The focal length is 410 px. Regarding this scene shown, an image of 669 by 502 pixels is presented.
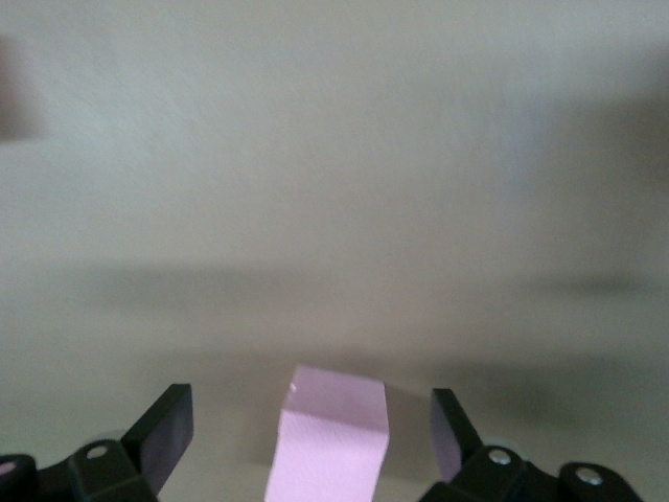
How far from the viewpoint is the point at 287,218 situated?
26.6cm

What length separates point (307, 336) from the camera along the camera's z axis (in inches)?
10.91

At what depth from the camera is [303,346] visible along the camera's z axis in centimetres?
27.9

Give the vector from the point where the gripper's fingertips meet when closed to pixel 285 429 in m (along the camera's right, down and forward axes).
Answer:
(-0.018, 0.033, 0.057)

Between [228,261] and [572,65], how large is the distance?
24.8cm

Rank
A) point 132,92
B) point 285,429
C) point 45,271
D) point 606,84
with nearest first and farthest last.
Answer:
1. point 285,429
2. point 606,84
3. point 132,92
4. point 45,271

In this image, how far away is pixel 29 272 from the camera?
0.939 ft

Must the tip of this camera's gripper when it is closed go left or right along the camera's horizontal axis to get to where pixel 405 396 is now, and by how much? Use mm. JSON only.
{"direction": "right", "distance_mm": 57}

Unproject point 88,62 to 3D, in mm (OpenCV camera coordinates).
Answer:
(-162, -126, 261)

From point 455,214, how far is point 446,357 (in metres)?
0.096

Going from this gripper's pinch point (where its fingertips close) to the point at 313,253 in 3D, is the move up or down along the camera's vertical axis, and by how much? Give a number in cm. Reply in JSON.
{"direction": "up", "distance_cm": 6.3}

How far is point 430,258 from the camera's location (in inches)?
10.38

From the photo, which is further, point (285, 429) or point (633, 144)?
point (633, 144)

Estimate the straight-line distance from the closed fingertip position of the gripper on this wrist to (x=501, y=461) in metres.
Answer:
0.082

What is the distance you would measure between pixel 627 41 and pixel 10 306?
0.443 metres

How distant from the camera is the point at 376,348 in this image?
10.83 inches

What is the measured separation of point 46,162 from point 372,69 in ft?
0.745

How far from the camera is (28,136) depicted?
27.1 cm

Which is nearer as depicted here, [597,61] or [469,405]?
[597,61]

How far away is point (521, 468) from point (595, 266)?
203 millimetres

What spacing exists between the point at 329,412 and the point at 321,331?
0.198ft

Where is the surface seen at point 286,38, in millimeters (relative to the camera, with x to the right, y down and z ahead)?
(-32, -135, 250)

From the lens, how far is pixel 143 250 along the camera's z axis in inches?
10.91

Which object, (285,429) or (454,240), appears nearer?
(285,429)

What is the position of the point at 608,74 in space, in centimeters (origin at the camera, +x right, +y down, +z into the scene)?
(16.2, -10.8, 24.0)

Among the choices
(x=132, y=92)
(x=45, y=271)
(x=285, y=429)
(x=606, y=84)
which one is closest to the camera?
(x=285, y=429)

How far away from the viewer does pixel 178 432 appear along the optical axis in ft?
0.450
